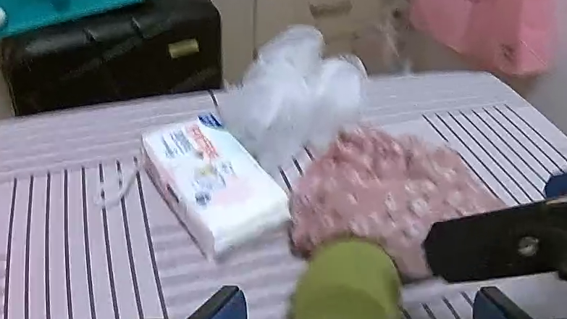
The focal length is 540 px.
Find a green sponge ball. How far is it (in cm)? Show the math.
Pixel: (347, 297)
Endpoints: (294, 294), (400, 306)
Apparent size = sqrt((400 - 294)**2 + (306 - 294)**2) = 107 px
Actual size ~ 3.9 cm
Distance = focal length * actual size / apparent size = 540 * 3.9 / 107 = 19.7 cm
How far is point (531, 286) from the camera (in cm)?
24.4
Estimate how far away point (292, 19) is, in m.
1.141
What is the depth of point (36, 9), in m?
0.666
